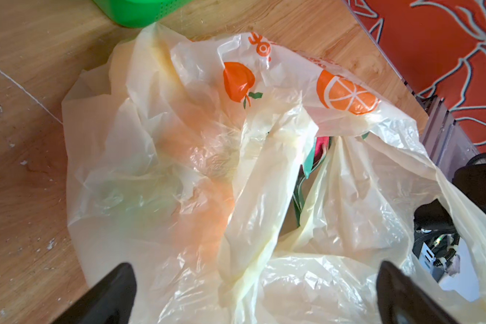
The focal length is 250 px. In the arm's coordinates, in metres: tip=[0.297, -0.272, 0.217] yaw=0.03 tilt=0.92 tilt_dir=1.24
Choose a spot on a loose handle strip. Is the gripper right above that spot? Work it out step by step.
Loose handle strip: pixel (262, 189)
Spot straight below the gripper: (193, 258)
Offset right in the picture ≈ 0.022 m
Offset up in the picture ≈ 0.037 m
Picture right, in the arm's axes = (cos(yaw), sin(yaw)) = (cos(0.03), sin(0.03)) = (1.000, 0.030)
Picture up, in the arm's axes = (-sin(yaw), cos(yaw)) = (-0.030, 1.000)
Move = offset right · picture right + offset up · picture up = 0.022 · (1.000, 0.030) + 0.037 · (-0.030, 1.000) = (0.021, 0.038) m
Target = tip + move = (0.297, -0.272) + (0.021, 0.038) = (0.318, -0.234) m
Length of the move = √(0.021² + 0.038²) = 0.043 m
Lined up (within 0.02 m)? 0.043 ≥ 0.02, so no
